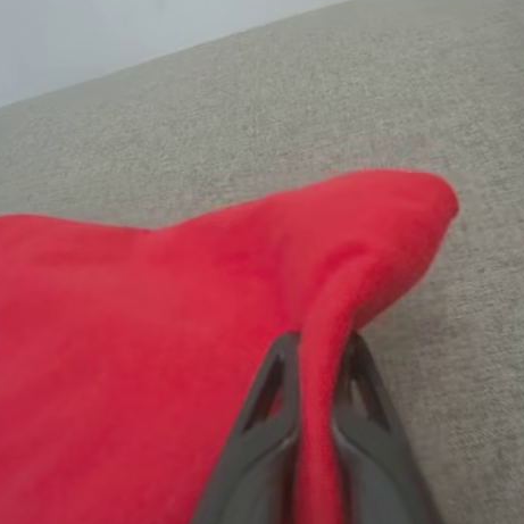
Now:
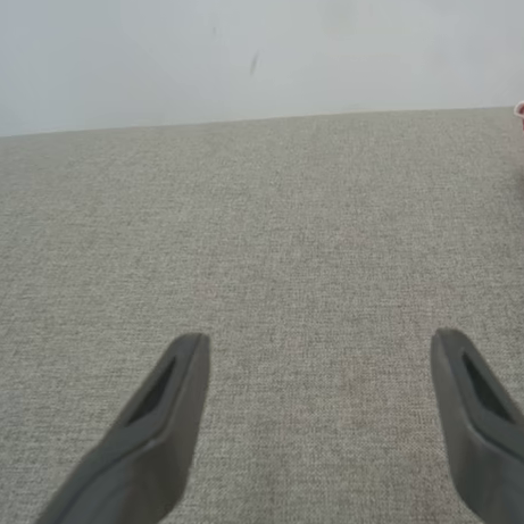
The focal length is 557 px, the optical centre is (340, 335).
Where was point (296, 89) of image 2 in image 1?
[207, 9]
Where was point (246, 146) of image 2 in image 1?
[136, 84]
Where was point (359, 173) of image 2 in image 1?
[256, 86]
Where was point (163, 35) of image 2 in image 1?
out of view
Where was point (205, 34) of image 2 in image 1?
out of view
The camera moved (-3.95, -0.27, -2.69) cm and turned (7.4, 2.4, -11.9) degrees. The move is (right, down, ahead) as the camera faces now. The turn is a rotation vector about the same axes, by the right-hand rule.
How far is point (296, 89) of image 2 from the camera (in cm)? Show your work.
Same point in image 1: (207, 9)
Lens distortion: small
With the camera's turn undone = (207, 9) rotated by (-7.4, -2.4, 11.9) degrees = (251, 76)
Shift in x = 251 - 296 = -45 px
Pixels from centre = 251 - 340 = -89 px
Depth = (focal length * move right - pixels from centre * move ahead) / shift = (557 * (-3.95) - (-89) * (-2.69)) / (-45) = (-2200.15 - 239.41) / (-45) = -2439.56 / (-45) = 54.2 cm
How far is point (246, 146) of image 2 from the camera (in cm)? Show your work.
Same point in image 1: (136, 84)
Lens distortion: small
With the camera's turn undone = (136, 84) rotated by (-7.4, -2.4, 11.9) degrees = (168, 126)
Shift in x = 168 - 246 = -78 px
Pixels from centre = 168 - 340 = -172 px
Depth = (focal length * move right - pixels from centre * move ahead) / shift = (557 * (-3.95) - (-172) * (-2.69)) / (-78) = (-2200.15 - 462.68) / (-78) = -2662.83 / (-78) = 34.1 cm
